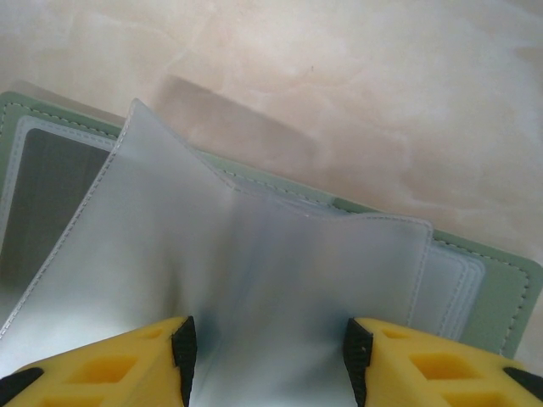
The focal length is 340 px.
Prompt: quick check: the surface at column 254, row 106 or the surface at column 95, row 369 closer to cam?
Response: the surface at column 95, row 369

Prompt: Looking at this photo, what's the depth of the surface at column 213, row 204, in centimetres?
Response: approx. 9.2 centimetres

Prompt: Give me the depth of the surface at column 95, row 91. Use centimetres.
Response: approx. 9.8 centimetres

Prompt: Along the viewing direction, how far away is the surface at column 192, row 47, in centimetres?
Response: approx. 9.3 centimetres

Prompt: At what distance from the camera does the surface at column 16, row 320 appear, in centimetres?
Response: approx. 10.2 centimetres

